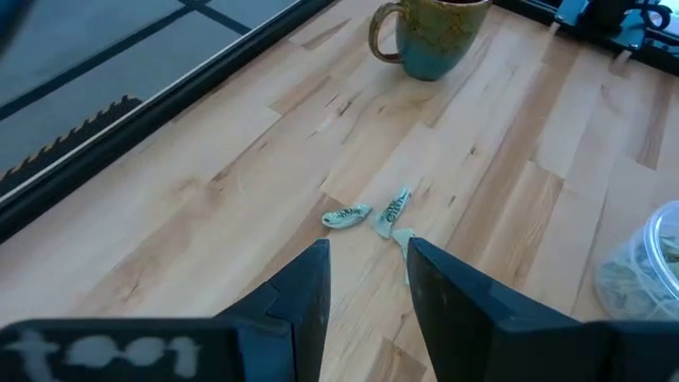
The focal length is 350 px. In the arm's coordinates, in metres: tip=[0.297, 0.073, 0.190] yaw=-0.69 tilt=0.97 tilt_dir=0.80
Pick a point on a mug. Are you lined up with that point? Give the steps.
Mug: pixel (437, 24)
Going straight down, the gripper lands at: (327, 363)
Gap right in the image ≈ 0.104 m
Gap up in the image ≈ 0.314 m
Image right, in the arm's axes = (cos(yaw), sin(yaw)) = (cos(-0.69), sin(-0.69)) = (0.771, -0.637)
Image up, in the arm's axes = (-sin(yaw), cos(yaw)) = (0.637, 0.771)
Move = gap right × image right + gap up × image up = 0.104 × (0.771, -0.637) + 0.314 × (0.637, 0.771) = (0.280, 0.176) m
New position = tip + move = (0.297, 0.073) + (0.280, 0.176) = (0.577, 0.249) m
Distance to move = √(0.280² + 0.176²) = 0.331 m
Lined up (within 0.02 m)? 0.331 ≥ 0.02, so no
